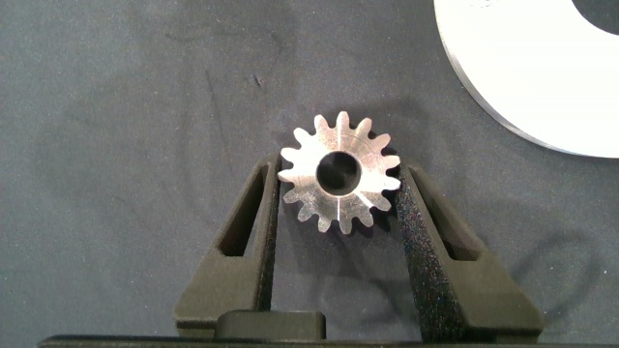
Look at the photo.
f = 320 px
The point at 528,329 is 7 cm above the tabletop.
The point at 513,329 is 7 cm above the tabletop.
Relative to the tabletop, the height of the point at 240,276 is 7 cm.
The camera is 13 cm above the tabletop.
